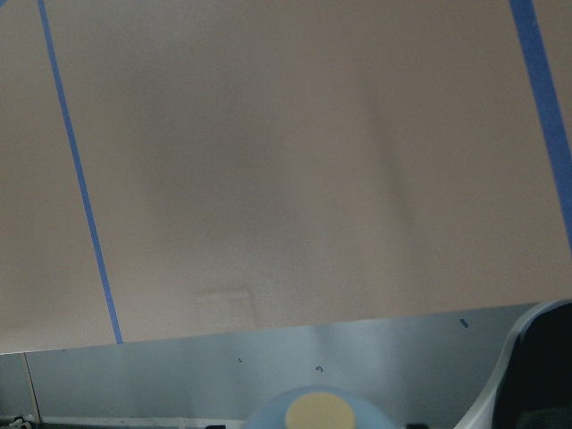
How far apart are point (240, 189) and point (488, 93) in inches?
7.31

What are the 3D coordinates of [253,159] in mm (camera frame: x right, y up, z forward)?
(-25, 44, 323)

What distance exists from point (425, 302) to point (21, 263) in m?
0.480

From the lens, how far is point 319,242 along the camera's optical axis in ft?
0.994

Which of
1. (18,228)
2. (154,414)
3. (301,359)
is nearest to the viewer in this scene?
(18,228)

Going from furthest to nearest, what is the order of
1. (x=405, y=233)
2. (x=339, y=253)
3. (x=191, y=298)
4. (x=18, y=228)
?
(x=18, y=228)
(x=191, y=298)
(x=339, y=253)
(x=405, y=233)

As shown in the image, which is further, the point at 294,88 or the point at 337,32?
the point at 294,88

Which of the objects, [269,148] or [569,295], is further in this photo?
[269,148]

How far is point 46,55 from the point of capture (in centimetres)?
43.8

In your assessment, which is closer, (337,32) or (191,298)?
(337,32)

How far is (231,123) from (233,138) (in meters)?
0.012

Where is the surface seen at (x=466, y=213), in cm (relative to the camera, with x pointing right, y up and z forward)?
(11.0, 0.2, 25.2)

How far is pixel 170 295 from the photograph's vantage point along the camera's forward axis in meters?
0.385

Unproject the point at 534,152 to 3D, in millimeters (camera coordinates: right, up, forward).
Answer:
(138, 36, 231)

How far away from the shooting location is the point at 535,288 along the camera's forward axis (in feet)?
0.780

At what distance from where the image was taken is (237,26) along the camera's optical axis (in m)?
0.317

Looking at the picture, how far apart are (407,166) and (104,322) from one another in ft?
1.153

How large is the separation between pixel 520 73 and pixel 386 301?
0.524ft

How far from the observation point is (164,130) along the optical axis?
36.6 cm

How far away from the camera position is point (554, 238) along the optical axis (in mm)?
231

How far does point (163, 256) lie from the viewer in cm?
38.4

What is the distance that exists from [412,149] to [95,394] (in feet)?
6.895

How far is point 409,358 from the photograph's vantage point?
3.732 feet
